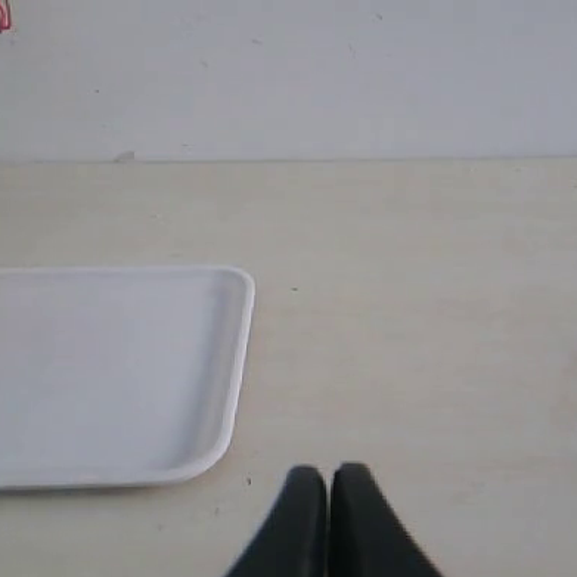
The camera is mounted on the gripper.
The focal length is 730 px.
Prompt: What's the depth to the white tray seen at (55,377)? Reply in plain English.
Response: 42.1 centimetres or so.

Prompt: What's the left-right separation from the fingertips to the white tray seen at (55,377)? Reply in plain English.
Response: Something like 15.6 centimetres to the left.

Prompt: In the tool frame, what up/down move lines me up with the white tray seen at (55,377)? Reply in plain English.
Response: Go 10.4 centimetres down.

